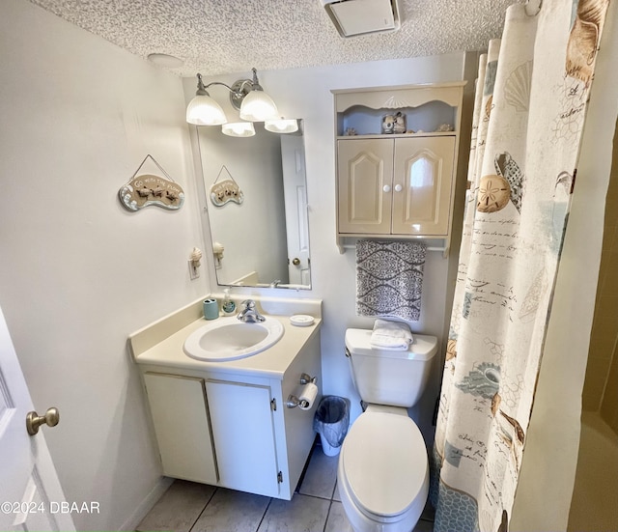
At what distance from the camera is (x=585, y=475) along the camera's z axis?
1.37 m

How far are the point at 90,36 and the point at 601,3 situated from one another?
1482 millimetres

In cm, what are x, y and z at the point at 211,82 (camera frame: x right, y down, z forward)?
(-51, -96, 151)

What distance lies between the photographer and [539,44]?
2.29 feet

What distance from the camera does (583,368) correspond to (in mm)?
525

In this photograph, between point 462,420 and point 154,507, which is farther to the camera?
point 154,507

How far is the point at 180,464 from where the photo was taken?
1441 mm

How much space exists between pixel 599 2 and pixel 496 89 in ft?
1.08

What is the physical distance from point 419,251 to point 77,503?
1.75 meters

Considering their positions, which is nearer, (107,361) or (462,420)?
(462,420)

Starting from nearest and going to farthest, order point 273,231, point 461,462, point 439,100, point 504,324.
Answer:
point 504,324, point 461,462, point 439,100, point 273,231

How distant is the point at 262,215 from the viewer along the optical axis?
1653 millimetres

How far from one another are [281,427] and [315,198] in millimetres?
1108

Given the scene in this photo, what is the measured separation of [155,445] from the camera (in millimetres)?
1451

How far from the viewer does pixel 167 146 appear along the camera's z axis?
146 cm

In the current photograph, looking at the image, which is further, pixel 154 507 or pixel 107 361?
pixel 154 507

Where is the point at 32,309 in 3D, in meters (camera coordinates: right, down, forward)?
(-0.89, 0.14, 0.93)

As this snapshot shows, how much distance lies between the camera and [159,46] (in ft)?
3.91

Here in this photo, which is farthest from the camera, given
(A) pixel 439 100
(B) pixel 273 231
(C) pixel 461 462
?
(B) pixel 273 231

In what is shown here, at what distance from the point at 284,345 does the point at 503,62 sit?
1.28 m

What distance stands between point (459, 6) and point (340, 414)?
6.54 ft

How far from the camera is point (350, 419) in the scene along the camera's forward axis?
5.97ft

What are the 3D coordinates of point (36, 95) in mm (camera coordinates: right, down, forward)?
(-876, -549, 929)
